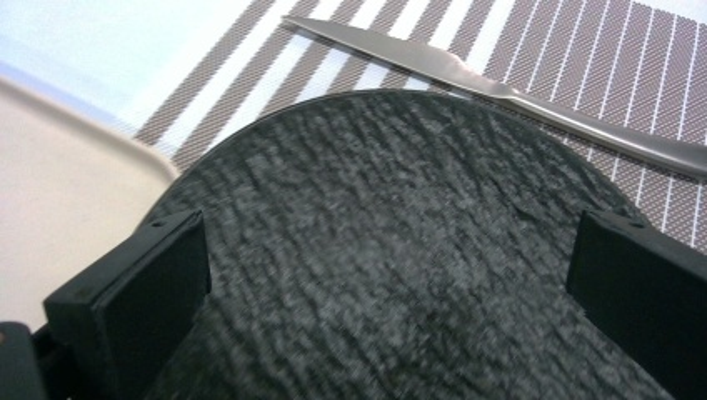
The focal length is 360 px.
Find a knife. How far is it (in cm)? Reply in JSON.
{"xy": [679, 155], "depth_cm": 17.1}
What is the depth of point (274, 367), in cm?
12.2
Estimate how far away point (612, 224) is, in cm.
8.0
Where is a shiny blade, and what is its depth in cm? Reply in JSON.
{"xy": [422, 59], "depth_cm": 19.0}
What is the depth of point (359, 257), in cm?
13.9
